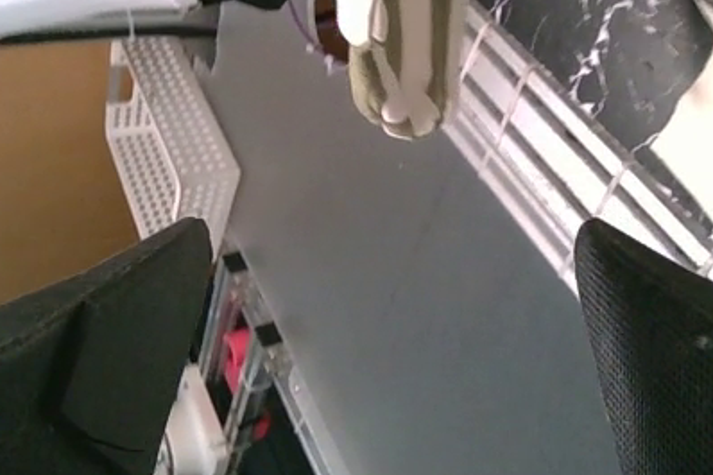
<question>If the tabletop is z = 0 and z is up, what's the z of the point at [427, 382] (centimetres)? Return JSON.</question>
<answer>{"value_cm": 0.0}</answer>
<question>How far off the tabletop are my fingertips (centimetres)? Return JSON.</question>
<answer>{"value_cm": 23.4}</answer>
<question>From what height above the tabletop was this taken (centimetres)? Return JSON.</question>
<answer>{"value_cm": 31.3}</answer>
